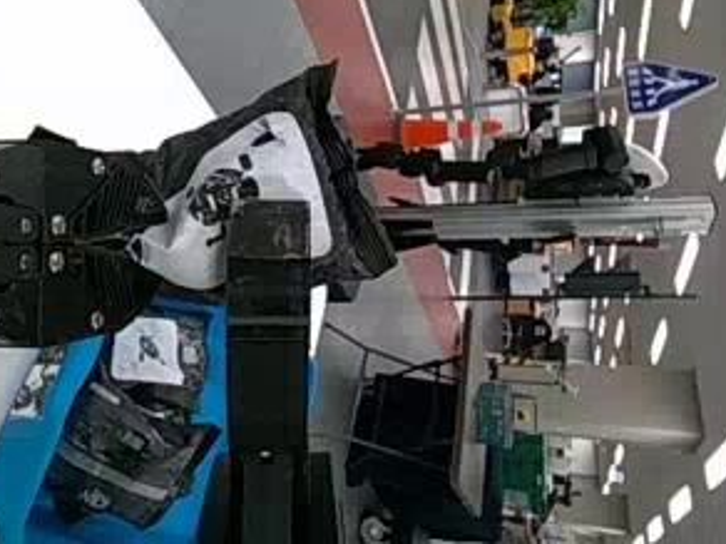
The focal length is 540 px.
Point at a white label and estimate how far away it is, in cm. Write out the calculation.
Location: (147, 339)
Edges: (147, 319), (147, 381)
Span in the image = 381 - 319 = 62 px
Actual span ≈ 4.9 cm
Depth = focal length * actual span / span in the image = 540 * 4.9 / 62 = 42.7 cm
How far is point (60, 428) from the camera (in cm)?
30.4
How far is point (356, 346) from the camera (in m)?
3.171
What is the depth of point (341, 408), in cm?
291.1
